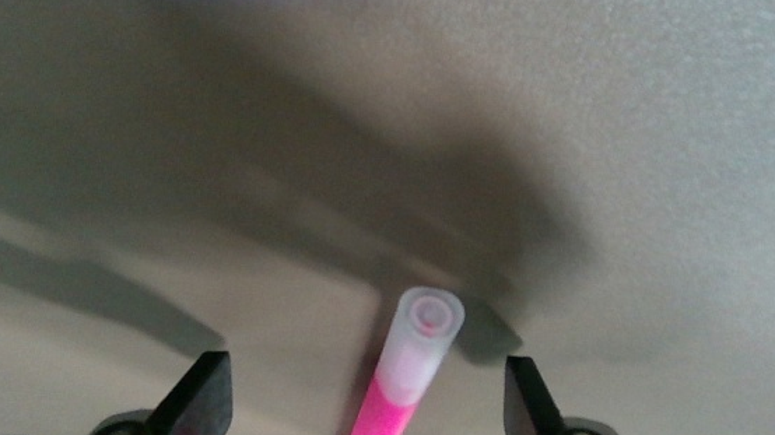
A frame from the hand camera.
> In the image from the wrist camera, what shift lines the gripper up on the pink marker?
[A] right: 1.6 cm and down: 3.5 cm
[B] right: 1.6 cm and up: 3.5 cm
B
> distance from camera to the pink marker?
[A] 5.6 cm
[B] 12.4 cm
B
